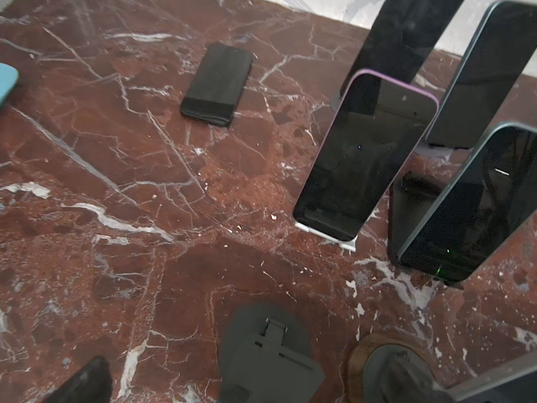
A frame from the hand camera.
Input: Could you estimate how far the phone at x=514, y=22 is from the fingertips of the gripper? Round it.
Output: Something like 0.40 m.
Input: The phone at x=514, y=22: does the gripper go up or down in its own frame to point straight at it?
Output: The gripper should go up.
